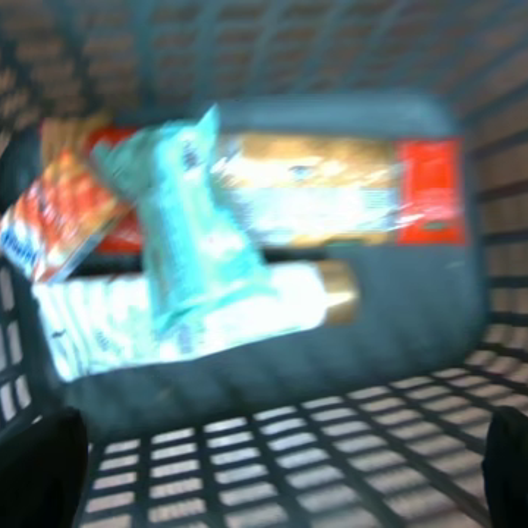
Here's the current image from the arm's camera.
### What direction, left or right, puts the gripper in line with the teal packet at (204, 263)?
left

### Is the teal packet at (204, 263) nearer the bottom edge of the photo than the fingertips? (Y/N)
N

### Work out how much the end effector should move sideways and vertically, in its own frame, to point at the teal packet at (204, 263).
48 millimeters left, then 61 millimeters down

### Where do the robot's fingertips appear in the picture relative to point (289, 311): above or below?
below

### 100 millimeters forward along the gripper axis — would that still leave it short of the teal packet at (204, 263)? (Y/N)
Y

